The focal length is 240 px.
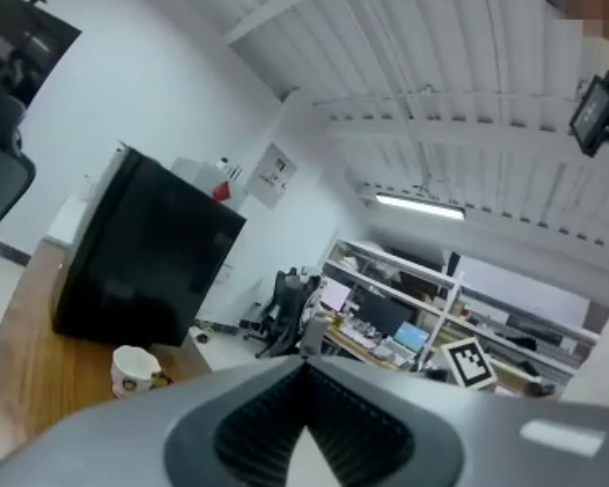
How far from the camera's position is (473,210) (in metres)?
2.976

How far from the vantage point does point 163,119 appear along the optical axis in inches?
71.49

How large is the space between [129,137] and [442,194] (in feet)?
11.910

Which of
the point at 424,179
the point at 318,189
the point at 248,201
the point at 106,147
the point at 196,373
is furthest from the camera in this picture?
the point at 318,189

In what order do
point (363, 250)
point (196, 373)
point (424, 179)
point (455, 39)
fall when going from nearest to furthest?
point (196, 373)
point (455, 39)
point (424, 179)
point (363, 250)

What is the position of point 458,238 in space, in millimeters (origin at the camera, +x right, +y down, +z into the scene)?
(2293, -67, 3362)

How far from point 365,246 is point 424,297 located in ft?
5.369

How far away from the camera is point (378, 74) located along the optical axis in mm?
1887

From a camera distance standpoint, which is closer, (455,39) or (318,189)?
(455,39)

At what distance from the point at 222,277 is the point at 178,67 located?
82.20 inches

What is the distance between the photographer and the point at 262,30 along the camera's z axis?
6.147 ft

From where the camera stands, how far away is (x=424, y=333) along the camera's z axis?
216.3 centimetres

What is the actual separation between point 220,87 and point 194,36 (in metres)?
0.546

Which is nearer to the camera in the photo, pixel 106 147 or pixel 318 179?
pixel 106 147

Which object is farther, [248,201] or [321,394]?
[248,201]

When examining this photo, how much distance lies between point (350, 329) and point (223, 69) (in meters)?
2.967

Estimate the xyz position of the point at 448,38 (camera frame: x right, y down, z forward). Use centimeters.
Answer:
(97.9, -136.9, 123.2)

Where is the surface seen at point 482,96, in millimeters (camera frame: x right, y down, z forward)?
(1377, -1116, 1496)

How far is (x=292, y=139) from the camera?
2.699 m

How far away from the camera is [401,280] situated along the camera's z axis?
4.605 metres

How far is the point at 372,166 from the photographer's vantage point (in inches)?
134.72

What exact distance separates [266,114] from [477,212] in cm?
295.1

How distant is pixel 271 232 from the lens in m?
2.841
